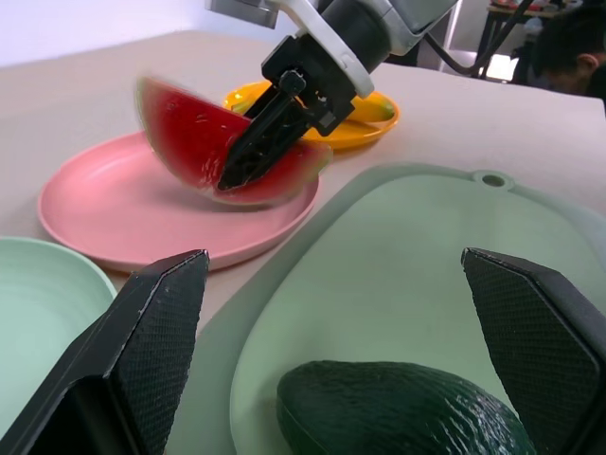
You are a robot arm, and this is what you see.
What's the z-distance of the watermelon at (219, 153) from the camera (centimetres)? 25.0 centimetres
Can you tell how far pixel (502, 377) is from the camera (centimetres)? 8.4 centimetres
